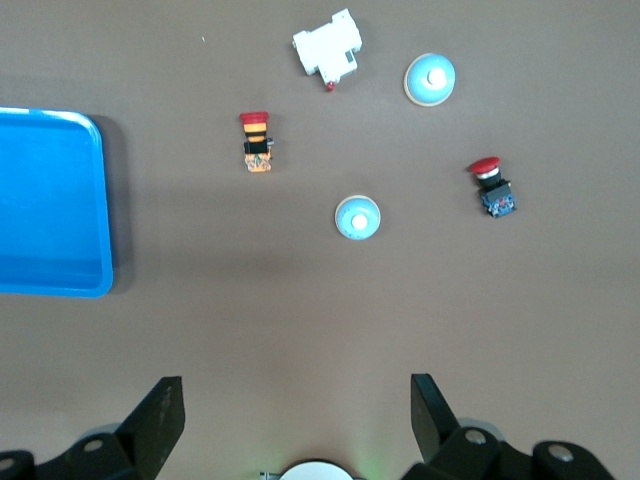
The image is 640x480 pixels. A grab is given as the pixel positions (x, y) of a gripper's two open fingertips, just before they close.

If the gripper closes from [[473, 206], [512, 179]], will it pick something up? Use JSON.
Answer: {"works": true}

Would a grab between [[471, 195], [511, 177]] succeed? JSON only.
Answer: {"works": true}

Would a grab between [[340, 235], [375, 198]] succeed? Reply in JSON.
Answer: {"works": true}

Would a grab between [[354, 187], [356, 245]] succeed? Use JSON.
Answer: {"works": true}

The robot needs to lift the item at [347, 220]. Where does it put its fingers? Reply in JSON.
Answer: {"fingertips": [[330, 225], [385, 207]]}

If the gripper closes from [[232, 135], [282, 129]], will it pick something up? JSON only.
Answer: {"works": true}

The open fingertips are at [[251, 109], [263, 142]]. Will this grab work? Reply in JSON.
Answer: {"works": false, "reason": "finger_hits_object"}

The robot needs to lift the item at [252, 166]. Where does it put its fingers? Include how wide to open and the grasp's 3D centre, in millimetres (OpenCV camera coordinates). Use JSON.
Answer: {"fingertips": [[238, 144], [281, 140]], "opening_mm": 59, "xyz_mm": [-84, -135, 526]}

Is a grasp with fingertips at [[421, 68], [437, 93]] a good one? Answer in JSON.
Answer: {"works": false, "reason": "too_narrow"}

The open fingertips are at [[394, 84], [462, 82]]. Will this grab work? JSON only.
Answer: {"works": true}

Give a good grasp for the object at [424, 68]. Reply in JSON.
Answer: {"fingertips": [[415, 52], [442, 110]]}

